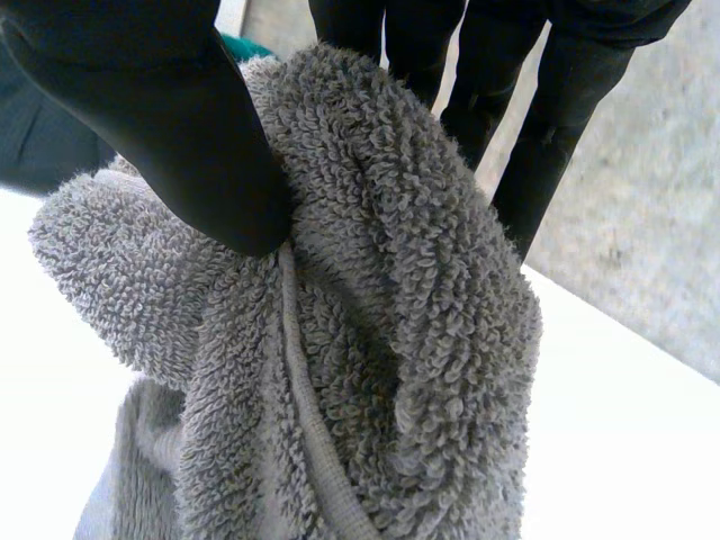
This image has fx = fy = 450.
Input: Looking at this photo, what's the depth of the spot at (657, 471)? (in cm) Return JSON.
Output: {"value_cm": 39.6}
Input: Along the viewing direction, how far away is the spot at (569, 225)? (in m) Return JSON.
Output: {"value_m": 0.595}
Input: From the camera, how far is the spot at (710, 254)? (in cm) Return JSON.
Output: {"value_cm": 50.9}
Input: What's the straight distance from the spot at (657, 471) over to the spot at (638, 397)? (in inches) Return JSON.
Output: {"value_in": 3.5}
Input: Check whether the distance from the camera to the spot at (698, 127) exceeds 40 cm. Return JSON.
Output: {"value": true}
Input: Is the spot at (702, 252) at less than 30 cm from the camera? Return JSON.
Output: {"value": false}
